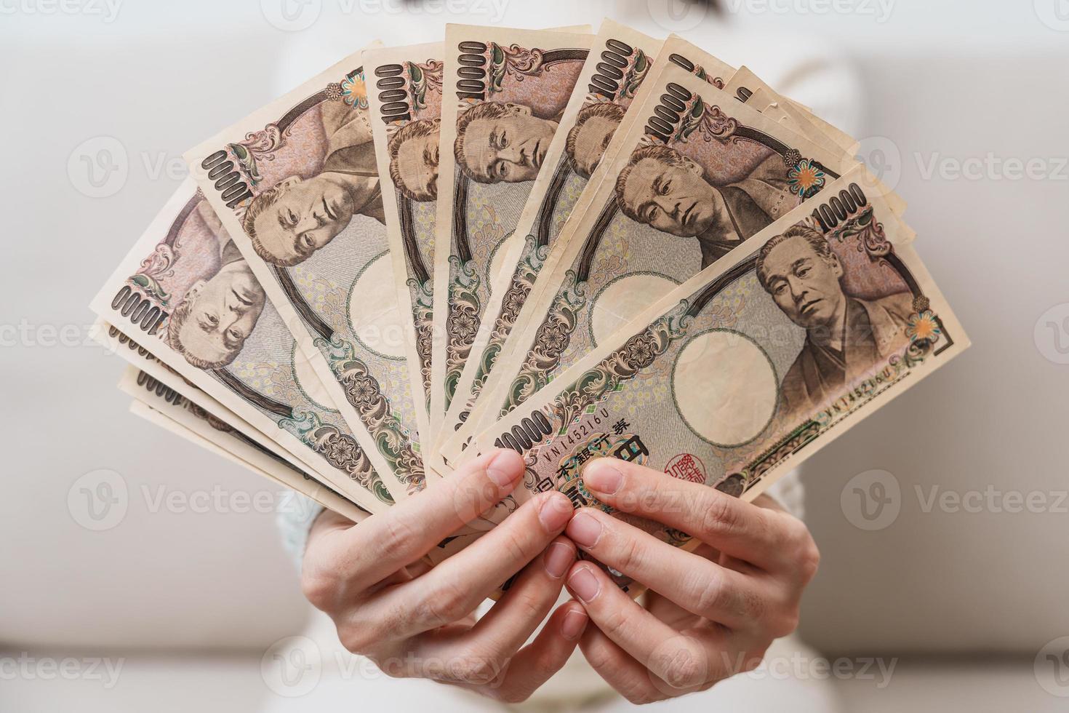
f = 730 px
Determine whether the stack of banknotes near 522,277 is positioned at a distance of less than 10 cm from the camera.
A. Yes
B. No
B. No
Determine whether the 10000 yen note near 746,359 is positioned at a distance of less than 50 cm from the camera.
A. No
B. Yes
B. Yes
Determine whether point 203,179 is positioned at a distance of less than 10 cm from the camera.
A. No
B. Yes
A. No
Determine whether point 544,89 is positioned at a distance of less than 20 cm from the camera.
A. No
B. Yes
A. No
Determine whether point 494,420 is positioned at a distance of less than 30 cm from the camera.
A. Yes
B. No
A. Yes
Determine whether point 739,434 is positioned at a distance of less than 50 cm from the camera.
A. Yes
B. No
A. Yes
